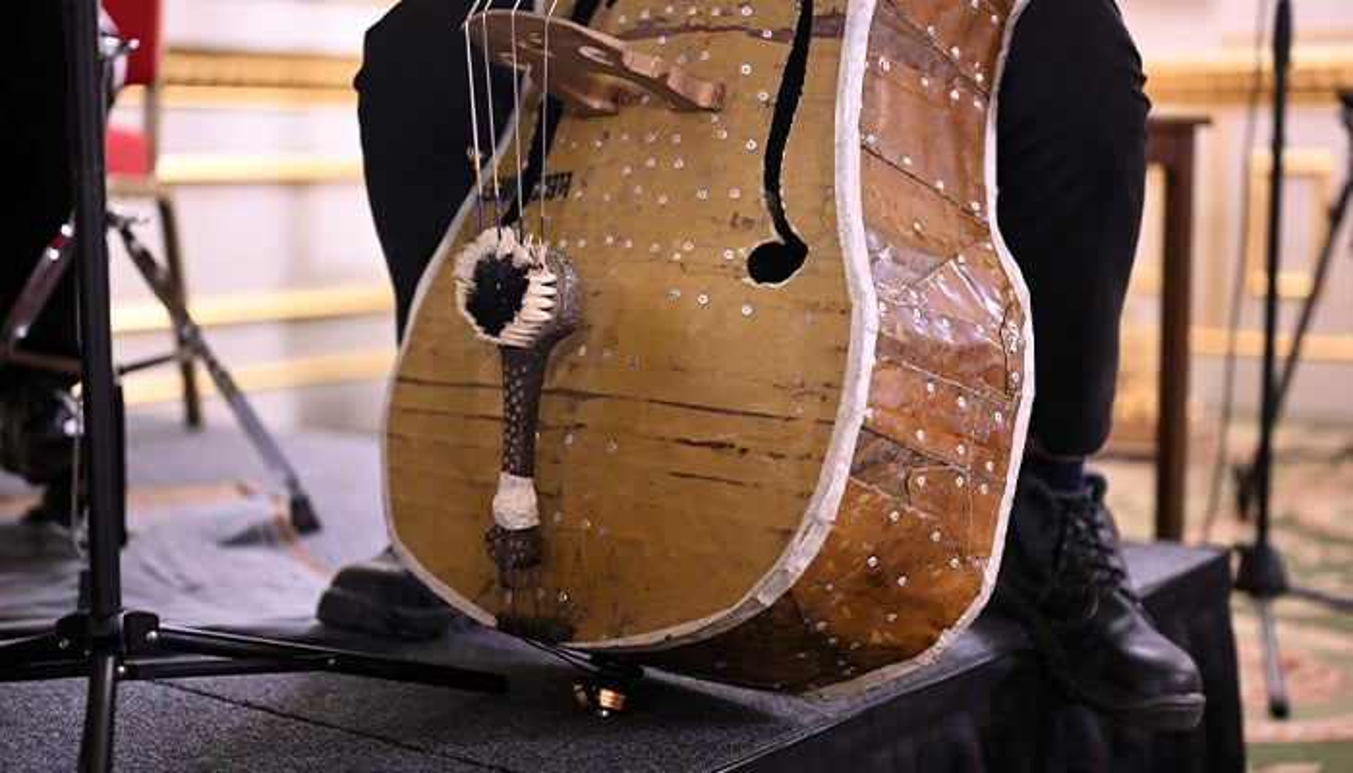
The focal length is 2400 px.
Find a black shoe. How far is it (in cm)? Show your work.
Position in the image: (1091, 611)
Edges: (1017, 489), (1168, 729)
Apparent size = √((1168 − 1017)² + (729 − 489)²) = 284 px
Actual size ≈ 24.0 cm
Depth = focal length × actual size / apparent size = 2400 × 24.0 / 284 = 202.8 cm
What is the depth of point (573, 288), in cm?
181.1
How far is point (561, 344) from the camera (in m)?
1.83
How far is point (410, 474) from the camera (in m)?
1.93
